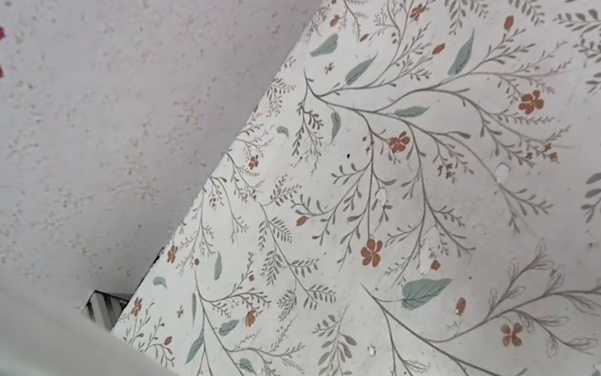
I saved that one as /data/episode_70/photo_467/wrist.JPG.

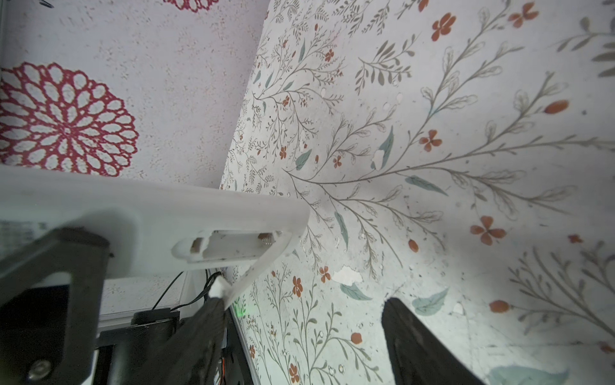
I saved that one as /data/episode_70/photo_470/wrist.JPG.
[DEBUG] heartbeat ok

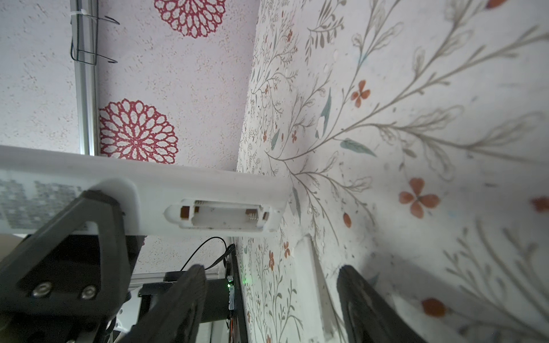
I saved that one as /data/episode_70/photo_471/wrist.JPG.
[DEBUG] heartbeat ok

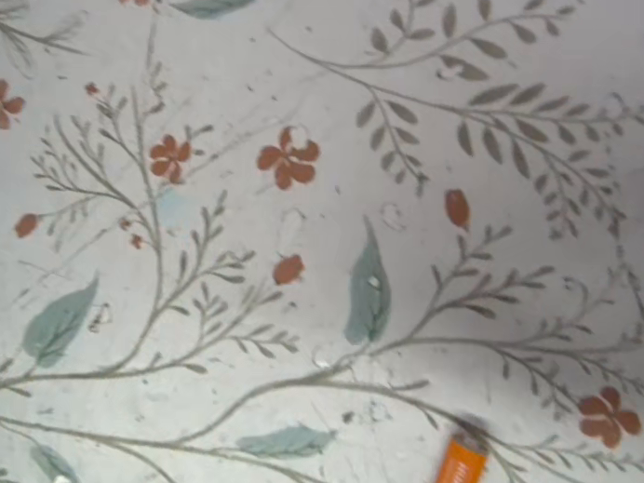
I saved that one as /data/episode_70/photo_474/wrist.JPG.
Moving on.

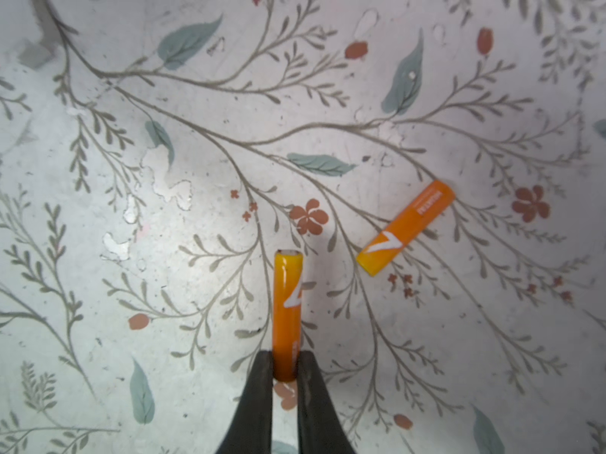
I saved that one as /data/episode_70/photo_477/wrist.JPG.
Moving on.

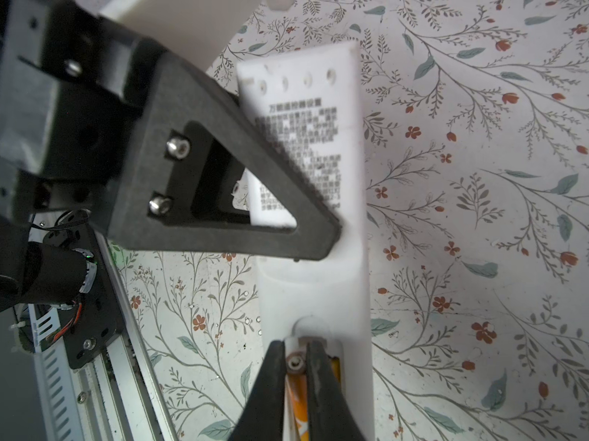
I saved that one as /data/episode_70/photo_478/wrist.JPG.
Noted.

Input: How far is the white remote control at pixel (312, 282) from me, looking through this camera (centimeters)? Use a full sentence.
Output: The camera sees the white remote control at pixel (312, 282) at a depth of 10.0 centimetres.
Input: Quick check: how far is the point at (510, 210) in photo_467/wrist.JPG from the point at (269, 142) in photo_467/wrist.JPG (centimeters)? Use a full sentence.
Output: Taking depth into account, the point at (510, 210) in photo_467/wrist.JPG and the point at (269, 142) in photo_467/wrist.JPG are 24.6 centimetres apart.
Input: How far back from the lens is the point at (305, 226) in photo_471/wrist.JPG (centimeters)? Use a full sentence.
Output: Relative to the camera, the point at (305, 226) in photo_471/wrist.JPG sits at a depth of 15.6 centimetres.
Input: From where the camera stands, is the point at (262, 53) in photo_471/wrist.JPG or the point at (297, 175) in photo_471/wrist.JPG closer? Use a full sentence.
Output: The nearer to the camera, of the point at (262, 53) in photo_471/wrist.JPG and the point at (297, 175) in photo_471/wrist.JPG, is the point at (297, 175) in photo_471/wrist.JPG.
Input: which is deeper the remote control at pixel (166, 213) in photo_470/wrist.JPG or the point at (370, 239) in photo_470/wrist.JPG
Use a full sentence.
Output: From the camera's viewpoint, the farther of the remote control at pixel (166, 213) in photo_470/wrist.JPG and the point at (370, 239) in photo_470/wrist.JPG is the point at (370, 239) in photo_470/wrist.JPG.
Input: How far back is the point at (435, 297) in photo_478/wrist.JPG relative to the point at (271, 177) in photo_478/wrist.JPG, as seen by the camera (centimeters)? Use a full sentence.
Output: The range offset of the point at (435, 297) in photo_478/wrist.JPG beyond the point at (271, 177) in photo_478/wrist.JPG is 13.8 centimetres.
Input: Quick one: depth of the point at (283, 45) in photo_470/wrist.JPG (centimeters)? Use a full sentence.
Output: The distance from the camera to the point at (283, 45) in photo_470/wrist.JPG comes out to 35.6 centimetres.
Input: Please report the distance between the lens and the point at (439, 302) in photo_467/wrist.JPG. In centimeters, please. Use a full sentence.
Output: The depth at the point at (439, 302) in photo_467/wrist.JPG is 26.0 centimetres.
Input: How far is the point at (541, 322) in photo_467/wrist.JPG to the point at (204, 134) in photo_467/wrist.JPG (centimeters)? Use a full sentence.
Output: The direct distance between the point at (541, 322) in photo_467/wrist.JPG and the point at (204, 134) in photo_467/wrist.JPG works out to 43.3 centimetres.
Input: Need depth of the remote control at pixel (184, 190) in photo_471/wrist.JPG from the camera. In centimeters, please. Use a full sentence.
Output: From where the picture was taken, the remote control at pixel (184, 190) in photo_471/wrist.JPG is about 11.8 centimetres away.
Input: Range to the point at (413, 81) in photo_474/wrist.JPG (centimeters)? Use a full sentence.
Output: The depth at the point at (413, 81) in photo_474/wrist.JPG is 16.9 centimetres.
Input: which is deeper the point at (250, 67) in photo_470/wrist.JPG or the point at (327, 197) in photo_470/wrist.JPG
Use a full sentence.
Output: Seen from the camera, of the point at (250, 67) in photo_470/wrist.JPG and the point at (327, 197) in photo_470/wrist.JPG the further one is the point at (250, 67) in photo_470/wrist.JPG.
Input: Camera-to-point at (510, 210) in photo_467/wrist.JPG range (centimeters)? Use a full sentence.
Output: The range from the camera to the point at (510, 210) in photo_467/wrist.JPG is 25.4 centimetres.
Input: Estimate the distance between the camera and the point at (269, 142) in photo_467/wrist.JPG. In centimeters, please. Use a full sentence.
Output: Judging by eye, the point at (269, 142) in photo_467/wrist.JPG is 45.2 centimetres from the camera.
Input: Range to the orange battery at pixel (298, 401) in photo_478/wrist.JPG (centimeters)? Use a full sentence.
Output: Looking through the camera, the orange battery at pixel (298, 401) in photo_478/wrist.JPG is about 9.2 centimetres away.
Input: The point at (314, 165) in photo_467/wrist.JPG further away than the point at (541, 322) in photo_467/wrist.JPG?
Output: yep
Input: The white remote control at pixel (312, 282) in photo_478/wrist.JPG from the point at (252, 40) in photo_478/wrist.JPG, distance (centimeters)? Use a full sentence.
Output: The distance from the white remote control at pixel (312, 282) in photo_478/wrist.JPG to the point at (252, 40) in photo_478/wrist.JPG is 43.7 centimetres.
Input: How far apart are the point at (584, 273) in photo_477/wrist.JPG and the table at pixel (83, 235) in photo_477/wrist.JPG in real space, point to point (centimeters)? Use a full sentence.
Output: From the point at (584, 273) in photo_477/wrist.JPG to the table at pixel (83, 235) in photo_477/wrist.JPG it is 21.5 centimetres.
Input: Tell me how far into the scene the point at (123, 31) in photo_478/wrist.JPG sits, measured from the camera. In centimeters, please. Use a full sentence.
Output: From where the picture was taken, the point at (123, 31) in photo_478/wrist.JPG is about 7.2 centimetres away.
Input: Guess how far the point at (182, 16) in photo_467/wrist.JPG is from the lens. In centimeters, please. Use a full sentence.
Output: Looking through the camera, the point at (182, 16) in photo_467/wrist.JPG is about 52.2 centimetres away.
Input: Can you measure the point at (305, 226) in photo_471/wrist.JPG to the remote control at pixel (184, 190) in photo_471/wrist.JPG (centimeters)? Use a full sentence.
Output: The vector from the point at (305, 226) in photo_471/wrist.JPG to the remote control at pixel (184, 190) in photo_471/wrist.JPG has a length of 9.5 centimetres.
